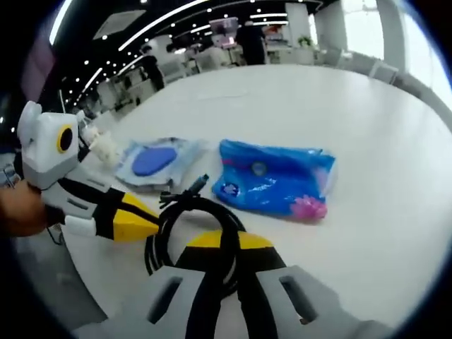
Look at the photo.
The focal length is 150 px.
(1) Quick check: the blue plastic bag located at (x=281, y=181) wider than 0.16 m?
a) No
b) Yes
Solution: a)
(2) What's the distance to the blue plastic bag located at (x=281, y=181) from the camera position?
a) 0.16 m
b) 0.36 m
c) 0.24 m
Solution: a)
